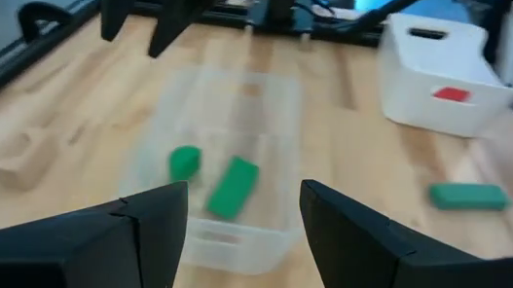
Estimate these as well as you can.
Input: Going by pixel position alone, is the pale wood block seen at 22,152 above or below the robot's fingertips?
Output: above
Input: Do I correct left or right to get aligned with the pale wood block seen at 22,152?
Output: left
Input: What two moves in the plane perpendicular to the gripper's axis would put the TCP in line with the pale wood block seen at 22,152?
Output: left: 8.1 inches, then down: 2.5 inches
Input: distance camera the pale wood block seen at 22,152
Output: 12.5 inches
